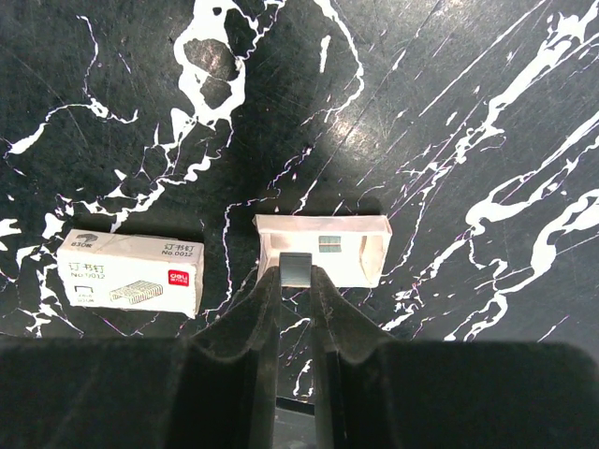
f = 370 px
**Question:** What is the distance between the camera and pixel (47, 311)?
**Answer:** roughly 0.185 m

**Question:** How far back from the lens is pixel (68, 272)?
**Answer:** roughly 0.145 m

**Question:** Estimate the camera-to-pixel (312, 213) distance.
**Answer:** roughly 0.156 m

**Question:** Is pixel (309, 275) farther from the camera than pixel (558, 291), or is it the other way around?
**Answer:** pixel (558, 291)

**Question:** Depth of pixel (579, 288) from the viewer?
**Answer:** roughly 0.196 m

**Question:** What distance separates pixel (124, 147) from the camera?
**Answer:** roughly 0.133 m

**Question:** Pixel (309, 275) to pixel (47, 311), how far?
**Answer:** roughly 0.140 m

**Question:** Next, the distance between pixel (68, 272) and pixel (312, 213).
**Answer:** roughly 0.101 m

